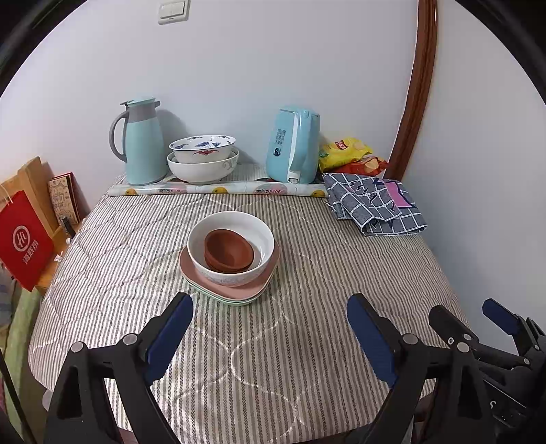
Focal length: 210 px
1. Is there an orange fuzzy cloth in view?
No.
2. i need the depth for the pink plate
(in centimeters) Reply in plain English.
The camera sees the pink plate at a depth of 28.1 cm.
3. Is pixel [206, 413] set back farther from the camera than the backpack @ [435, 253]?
I can't answer that: there isn't a backpack in the photo.
4. Could you estimate how far the striped table @ [308, 359] is from the camera? (in centimeters) Reply in plain English.
The striped table @ [308, 359] has a depth from the camera of 23.8 cm.
5. How far do you reckon the teal thermos @ [142, 142] is from pixel [441, 238]? (in centimeters) Reply in plain English.
The teal thermos @ [142, 142] and pixel [441, 238] are 92.0 cm apart.
6. So how far away from us is pixel [266, 99] in this picture? (in centimeters) Reply in plain English.
The camera sees pixel [266, 99] at a depth of 56.0 cm.
